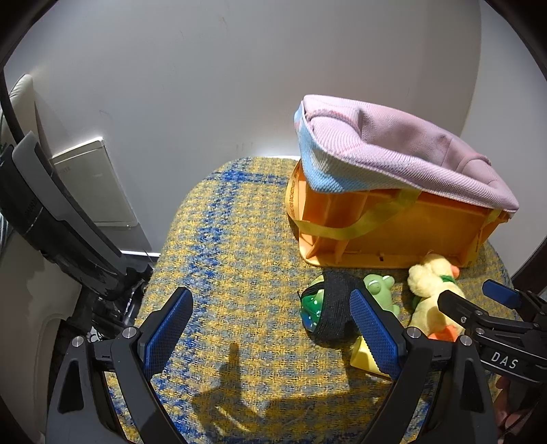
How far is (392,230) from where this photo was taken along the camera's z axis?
199 millimetres

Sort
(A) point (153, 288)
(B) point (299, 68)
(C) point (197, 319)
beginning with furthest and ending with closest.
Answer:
1. (B) point (299, 68)
2. (A) point (153, 288)
3. (C) point (197, 319)

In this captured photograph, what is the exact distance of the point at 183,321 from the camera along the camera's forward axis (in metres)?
0.10

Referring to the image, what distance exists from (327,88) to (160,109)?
1.146 feet

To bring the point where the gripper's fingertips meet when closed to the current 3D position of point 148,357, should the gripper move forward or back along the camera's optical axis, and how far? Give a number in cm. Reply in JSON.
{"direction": "back", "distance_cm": 7.4}

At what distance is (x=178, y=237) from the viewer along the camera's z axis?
26.1cm

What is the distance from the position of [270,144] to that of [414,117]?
0.979 feet

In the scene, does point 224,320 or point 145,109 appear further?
point 145,109

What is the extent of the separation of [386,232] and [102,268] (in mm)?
691

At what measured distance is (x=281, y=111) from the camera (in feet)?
1.22

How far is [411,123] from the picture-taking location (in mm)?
240

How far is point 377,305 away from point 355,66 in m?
0.41

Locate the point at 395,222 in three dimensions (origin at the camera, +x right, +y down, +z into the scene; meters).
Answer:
(0.127, -0.010, 0.188)

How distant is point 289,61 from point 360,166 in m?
0.32

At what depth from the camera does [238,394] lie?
14.2 cm

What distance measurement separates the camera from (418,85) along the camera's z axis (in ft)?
0.91

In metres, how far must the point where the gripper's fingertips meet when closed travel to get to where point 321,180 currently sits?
0.09

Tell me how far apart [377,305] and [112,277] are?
0.71 m

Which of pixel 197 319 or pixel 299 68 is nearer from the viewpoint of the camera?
pixel 197 319

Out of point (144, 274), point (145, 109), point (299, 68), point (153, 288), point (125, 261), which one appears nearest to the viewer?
point (153, 288)

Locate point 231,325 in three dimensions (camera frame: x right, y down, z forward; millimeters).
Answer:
(-39, 92, 188)

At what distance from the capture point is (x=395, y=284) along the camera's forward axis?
22.2 cm

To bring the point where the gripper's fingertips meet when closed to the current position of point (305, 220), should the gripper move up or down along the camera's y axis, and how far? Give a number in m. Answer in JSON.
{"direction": "up", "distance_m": 0.048}

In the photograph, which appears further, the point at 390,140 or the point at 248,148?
the point at 248,148

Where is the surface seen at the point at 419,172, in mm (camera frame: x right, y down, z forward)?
(112, -45, 125)

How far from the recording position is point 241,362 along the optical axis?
0.16 metres

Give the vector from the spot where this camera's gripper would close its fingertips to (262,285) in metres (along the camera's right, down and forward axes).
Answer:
(-0.009, 0.023, 0.090)
